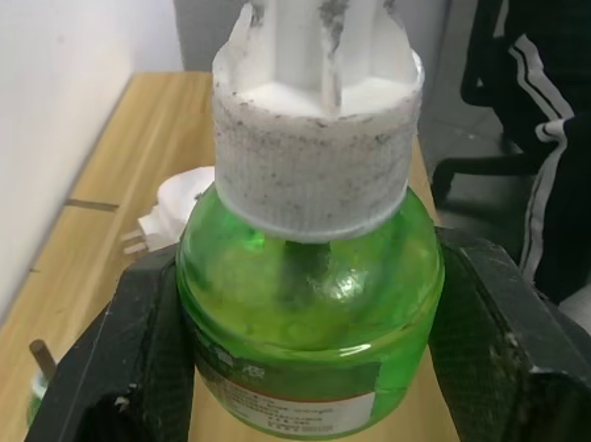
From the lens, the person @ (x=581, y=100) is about 33 in away.
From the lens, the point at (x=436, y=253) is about 3 in away.
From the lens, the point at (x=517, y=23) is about 35 in away.
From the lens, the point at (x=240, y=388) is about 3 in away.
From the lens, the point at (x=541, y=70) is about 34 in away.
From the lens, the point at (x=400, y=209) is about 3 in away.
